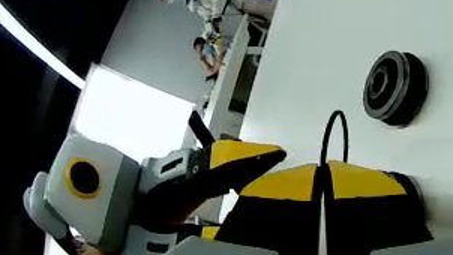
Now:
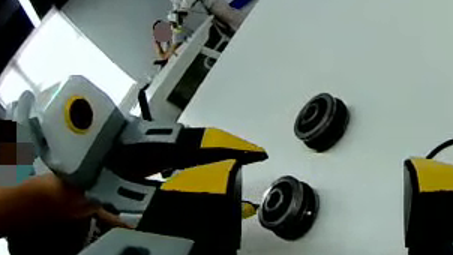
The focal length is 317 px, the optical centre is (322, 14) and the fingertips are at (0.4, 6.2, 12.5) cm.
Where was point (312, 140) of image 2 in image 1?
[392, 114]
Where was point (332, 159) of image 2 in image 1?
[422, 132]
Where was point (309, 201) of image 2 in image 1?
[411, 197]
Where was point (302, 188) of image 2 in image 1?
[396, 178]
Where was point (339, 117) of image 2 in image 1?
[417, 76]
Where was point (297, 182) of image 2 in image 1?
[387, 173]
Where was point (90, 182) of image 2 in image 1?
[121, 245]
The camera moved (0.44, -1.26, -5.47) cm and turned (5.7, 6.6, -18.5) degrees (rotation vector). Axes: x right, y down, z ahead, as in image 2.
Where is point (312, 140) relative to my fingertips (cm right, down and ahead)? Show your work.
Match in image 1: (392, 114)
Lens distortion: too large to triangulate
Estimated depth ≈ 21.4 cm
Right of the camera ≈ -0.7 cm
Down from the camera ≈ 9.0 cm
Offset = (right, down, depth) - fingertips = (-0.7, 9.0, 21.4) - (0.4, 6.2, 12.5) = (-1.1, 2.8, 8.9) cm
Is that point where the fingertips would close? no
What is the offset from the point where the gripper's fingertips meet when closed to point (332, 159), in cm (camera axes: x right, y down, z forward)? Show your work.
Match in image 1: (422, 132)
Lens distortion: large, but it mostly cancels out here
Without the rotation = (422, 132) rotated by (-5.7, -6.6, 18.5) degrees = (339, 187)
Disparity in y = 187 - 159 = 28 px
Pixels from centre = 187 - 14 = 173 px
Depth = (focal length × move down - pixels from centre × move ahead) / disparity = (317 × (-1.26) - 173 × (-5.47)) / 28 = (-399.42 - (-946.31)) / 28 = 546.89 / 28 = 19.5 cm
Right of the camera ≈ 0.6 cm
Down from the camera ≈ 9.6 cm
Offset = (right, down, depth) - fingertips = (0.6, 9.6, 19.5) - (0.4, 6.2, 12.5) = (0.2, 3.4, 7.0) cm
Is that point where the fingertips would close? no
